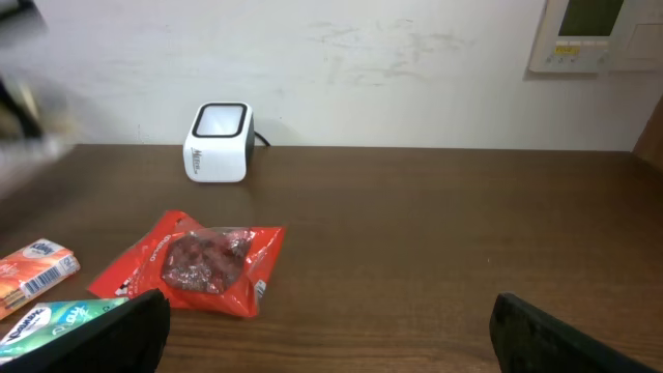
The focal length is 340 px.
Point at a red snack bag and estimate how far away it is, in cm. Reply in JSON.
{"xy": [208, 264], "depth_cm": 29.1}
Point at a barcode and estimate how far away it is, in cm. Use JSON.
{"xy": [52, 275], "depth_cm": 31.7}
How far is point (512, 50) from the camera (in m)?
0.535
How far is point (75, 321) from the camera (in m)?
0.254
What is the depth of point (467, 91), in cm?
57.0
